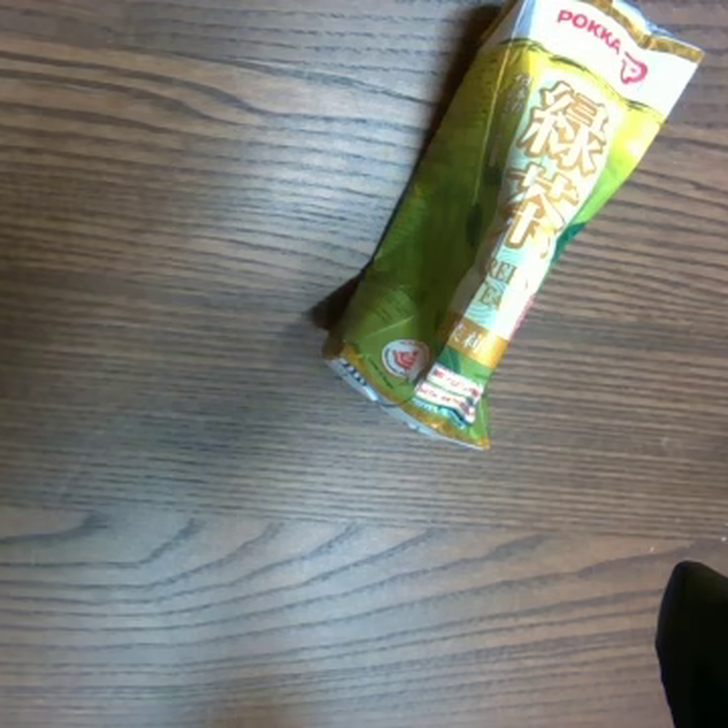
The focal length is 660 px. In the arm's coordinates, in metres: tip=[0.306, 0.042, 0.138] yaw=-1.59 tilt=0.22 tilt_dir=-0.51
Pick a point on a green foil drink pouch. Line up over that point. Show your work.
Green foil drink pouch: at (581, 71)
Spot straight below the gripper: (259, 352)
Error right in the image ≈ 0.083 m
Error up in the image ≈ 0.088 m
Image right, in the arm's axes = (cos(yaw), sin(yaw)) = (cos(-1.59), sin(-1.59)) = (-0.019, -1.000)
Image up, in the arm's axes = (-sin(yaw), cos(yaw)) = (1.000, -0.019)
Move = error right × image right + error up × image up = 0.083 × (-0.019, -1.000) + 0.088 × (1.000, -0.019) = (0.086, -0.085) m
Goal = tip + move = (0.306, 0.042) + (0.086, -0.085) = (0.392, -0.043) m
Distance to move = √(0.086² + (-0.085)²) = 0.121 m
Lined up already (within 0.02 m)? 0.121 ≥ 0.02, so no
